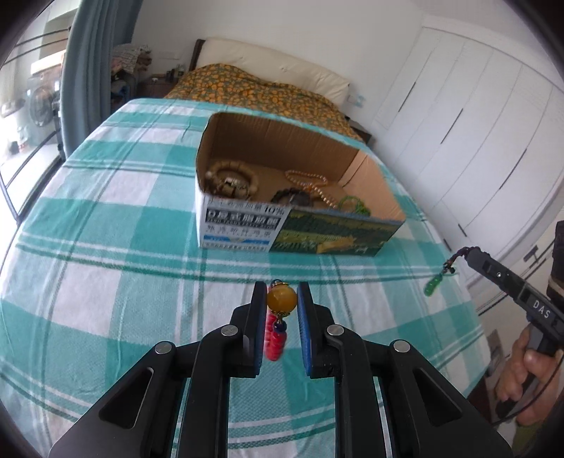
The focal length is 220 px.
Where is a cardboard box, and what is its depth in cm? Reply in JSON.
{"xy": [273, 147], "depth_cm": 37.0}
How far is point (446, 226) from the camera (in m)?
1.61
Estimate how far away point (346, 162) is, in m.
0.42
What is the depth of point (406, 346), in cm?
6.4
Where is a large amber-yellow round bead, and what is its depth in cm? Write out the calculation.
Position in the image: (281, 298)
Edges: (271, 311), (291, 288)
Size in the image = √((291 − 271)² + (311 − 288)²) = 30 px
Actual size ≈ 1.6 cm
Depth = focal length × actual size / size in the image = 220 × 1.6 / 30 = 11.7 cm
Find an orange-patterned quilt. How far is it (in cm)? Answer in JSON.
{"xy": [216, 83], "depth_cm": 151.6}
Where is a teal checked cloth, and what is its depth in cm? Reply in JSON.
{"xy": [106, 272], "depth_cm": 17.6}
